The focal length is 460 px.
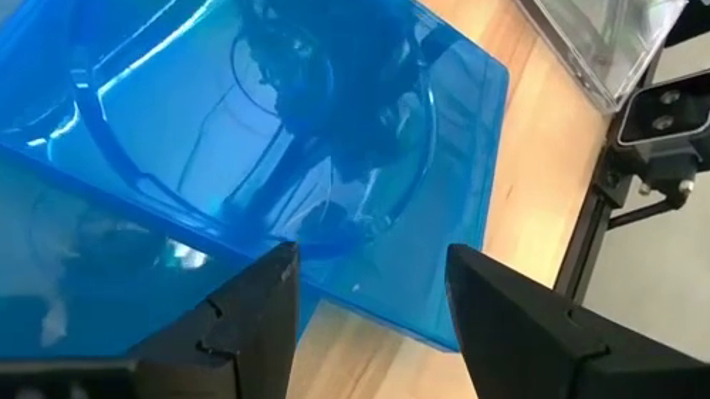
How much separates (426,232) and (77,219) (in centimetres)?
11.8

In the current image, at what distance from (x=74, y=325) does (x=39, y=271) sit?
0.75 inches

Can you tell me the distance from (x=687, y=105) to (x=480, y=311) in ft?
0.70

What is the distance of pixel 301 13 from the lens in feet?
0.56

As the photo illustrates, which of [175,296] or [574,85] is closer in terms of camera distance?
[175,296]

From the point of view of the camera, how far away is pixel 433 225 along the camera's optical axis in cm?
17.7

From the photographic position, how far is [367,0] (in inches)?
7.31

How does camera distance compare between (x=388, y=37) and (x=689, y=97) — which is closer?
(x=388, y=37)

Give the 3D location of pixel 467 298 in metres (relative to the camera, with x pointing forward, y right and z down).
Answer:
(0.094, 0.022, 0.020)

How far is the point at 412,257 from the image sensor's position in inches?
6.65

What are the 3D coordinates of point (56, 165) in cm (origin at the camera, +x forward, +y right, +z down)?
(11.8, -8.0, -0.9)

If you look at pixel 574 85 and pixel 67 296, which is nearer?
pixel 67 296

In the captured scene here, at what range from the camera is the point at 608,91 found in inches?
10.51

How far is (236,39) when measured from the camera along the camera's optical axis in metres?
0.16

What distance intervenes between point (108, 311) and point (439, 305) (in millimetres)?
110

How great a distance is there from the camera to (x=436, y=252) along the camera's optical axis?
17.4 cm

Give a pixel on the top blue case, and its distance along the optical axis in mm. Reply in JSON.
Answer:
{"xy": [244, 108], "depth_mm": 152}

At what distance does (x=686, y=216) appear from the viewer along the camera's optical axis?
163.9 centimetres
